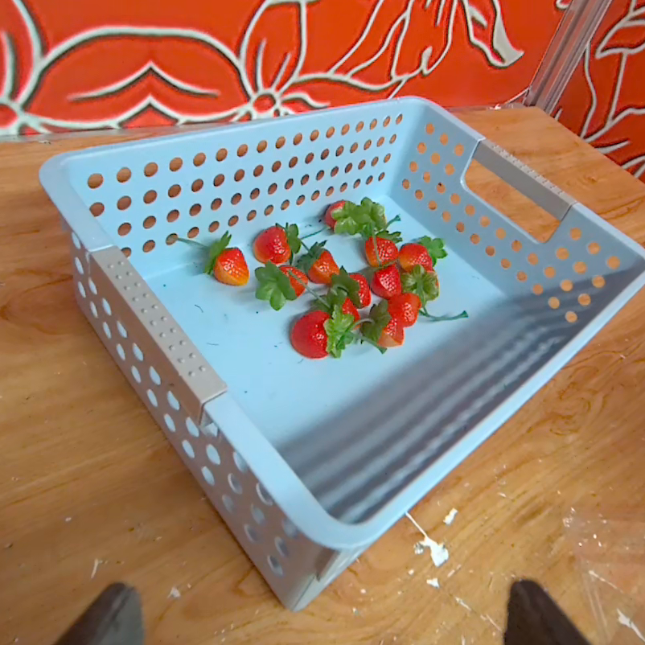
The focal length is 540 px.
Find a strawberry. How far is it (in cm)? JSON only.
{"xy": [322, 331], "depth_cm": 31.5}
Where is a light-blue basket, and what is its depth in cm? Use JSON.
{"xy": [311, 445], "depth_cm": 27.6}
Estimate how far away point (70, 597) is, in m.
0.20
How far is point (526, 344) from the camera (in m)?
0.38
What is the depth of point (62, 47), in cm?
40.0
